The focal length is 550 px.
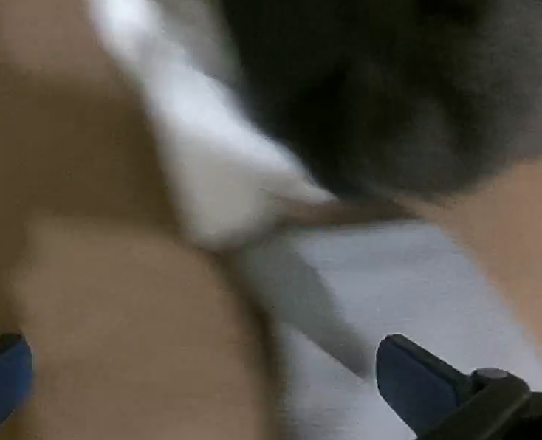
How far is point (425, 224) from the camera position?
20.5 centimetres

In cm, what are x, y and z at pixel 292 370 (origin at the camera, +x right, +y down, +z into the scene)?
(0.7, 4.5, 16.4)

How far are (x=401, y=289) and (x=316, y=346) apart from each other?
41 millimetres

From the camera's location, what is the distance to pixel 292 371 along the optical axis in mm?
164

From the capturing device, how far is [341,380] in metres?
0.171

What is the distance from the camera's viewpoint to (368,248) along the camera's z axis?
188 mm

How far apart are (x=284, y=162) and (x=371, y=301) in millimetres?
55

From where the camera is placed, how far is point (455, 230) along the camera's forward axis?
0.701 feet

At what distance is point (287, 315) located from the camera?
167mm

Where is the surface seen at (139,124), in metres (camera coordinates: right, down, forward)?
(-0.040, -0.029, 0.164)

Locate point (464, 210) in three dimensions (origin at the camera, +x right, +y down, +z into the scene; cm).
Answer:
(8.0, -0.4, 22.0)

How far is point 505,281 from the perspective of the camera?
0.720 feet

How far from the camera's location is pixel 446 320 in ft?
0.647

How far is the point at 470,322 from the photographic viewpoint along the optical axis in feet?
0.665
